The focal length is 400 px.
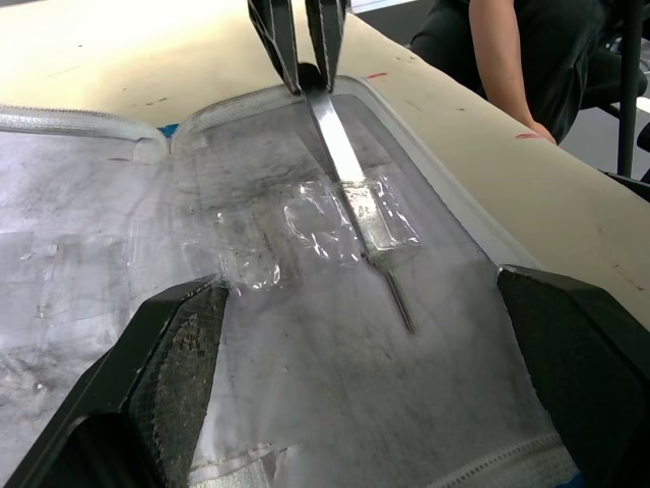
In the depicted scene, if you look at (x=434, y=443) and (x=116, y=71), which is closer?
(x=434, y=443)

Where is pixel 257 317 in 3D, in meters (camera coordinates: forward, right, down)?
(0.099, -0.017, 0.018)

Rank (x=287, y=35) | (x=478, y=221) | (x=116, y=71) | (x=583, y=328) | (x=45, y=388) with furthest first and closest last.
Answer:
(x=116, y=71) > (x=287, y=35) > (x=478, y=221) > (x=45, y=388) > (x=583, y=328)

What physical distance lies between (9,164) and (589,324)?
18.2 cm

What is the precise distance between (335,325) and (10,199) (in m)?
0.118

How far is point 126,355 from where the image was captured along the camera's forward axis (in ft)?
0.200

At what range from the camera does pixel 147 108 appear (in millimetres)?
201

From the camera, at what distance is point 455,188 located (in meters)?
0.119

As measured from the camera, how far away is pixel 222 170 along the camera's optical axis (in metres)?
0.137

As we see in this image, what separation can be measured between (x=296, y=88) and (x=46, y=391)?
0.122 m

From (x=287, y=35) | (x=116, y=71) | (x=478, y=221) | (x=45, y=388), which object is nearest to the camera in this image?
(x=45, y=388)

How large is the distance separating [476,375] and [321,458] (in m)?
0.036

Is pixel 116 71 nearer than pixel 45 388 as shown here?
No

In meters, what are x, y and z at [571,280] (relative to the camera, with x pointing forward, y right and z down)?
(0.079, 0.049, 0.007)

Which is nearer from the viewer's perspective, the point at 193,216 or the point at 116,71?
the point at 193,216

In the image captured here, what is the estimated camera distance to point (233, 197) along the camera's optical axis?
12.6 cm

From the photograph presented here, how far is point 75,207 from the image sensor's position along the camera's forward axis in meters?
0.128

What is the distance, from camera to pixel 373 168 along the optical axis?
12.8cm

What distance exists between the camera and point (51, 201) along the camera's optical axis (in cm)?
13.1

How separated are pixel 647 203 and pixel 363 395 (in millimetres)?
100

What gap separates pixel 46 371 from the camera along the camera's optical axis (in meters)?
0.090

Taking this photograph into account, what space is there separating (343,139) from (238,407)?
0.091 metres

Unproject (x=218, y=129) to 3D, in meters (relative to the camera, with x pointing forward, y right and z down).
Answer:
(0.156, -0.042, -0.044)
